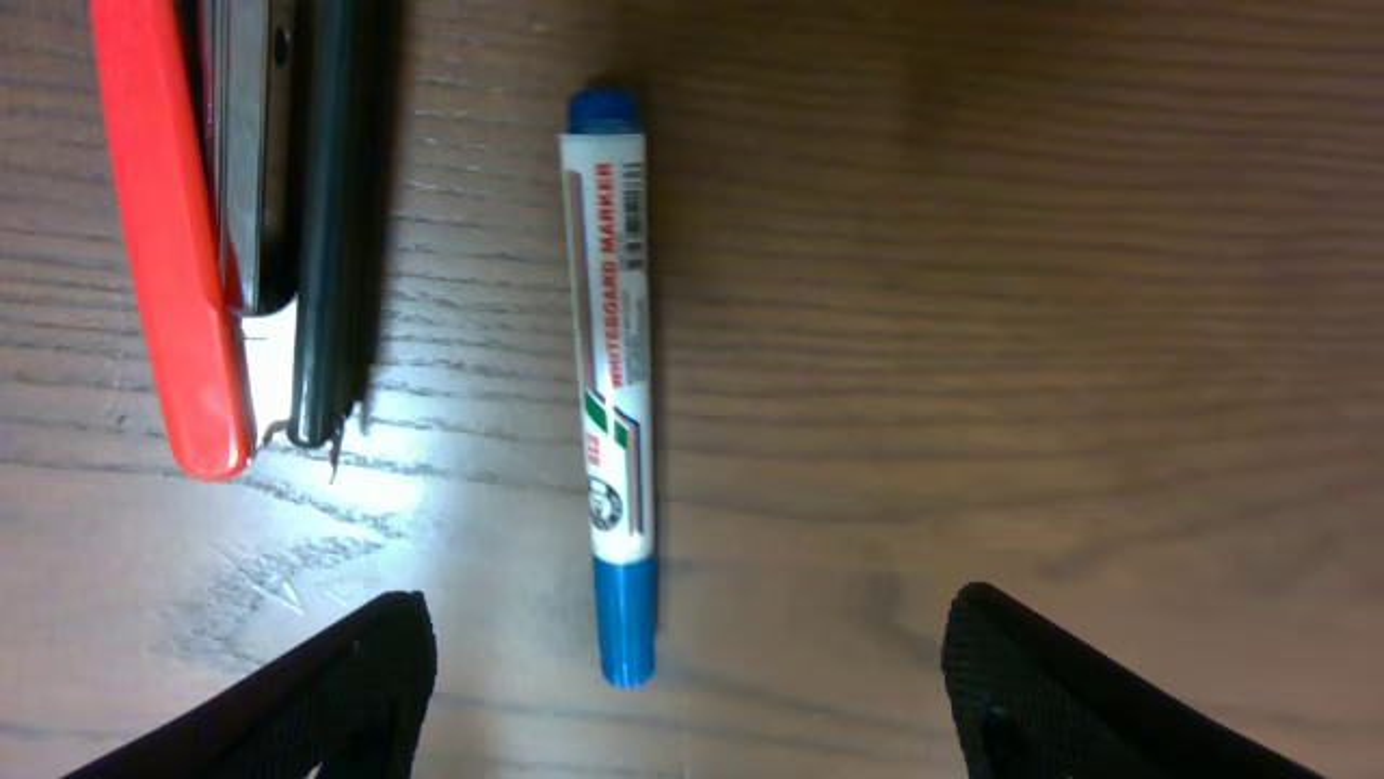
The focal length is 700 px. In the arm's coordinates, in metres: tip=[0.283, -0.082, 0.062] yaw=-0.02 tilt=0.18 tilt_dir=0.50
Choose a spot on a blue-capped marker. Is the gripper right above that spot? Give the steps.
Blue-capped marker: pixel (602, 141)
Spot straight below the gripper: (643, 453)
Error right in the image ≈ -0.006 m
Error up in the image ≈ 0.064 m
Image right, in the arm's axes = (cos(yaw), sin(yaw)) = (cos(-0.02), sin(-0.02)) = (1.000, -0.020)
Image up, in the arm's axes = (-sin(yaw), cos(yaw)) = (0.020, 1.000)
Move = error right × image right + error up × image up = -0.006 × (1.000, -0.020) + 0.064 × (0.020, 1.000) = (-0.005, 0.064) m
New position = tip + move = (0.283, -0.082) + (-0.005, 0.064) = (0.278, -0.018) m
Distance to move = √((-0.005)² + 0.064²) = 0.064 m
Lined up (within 0.02 m)? 0.064 ≥ 0.02, so no
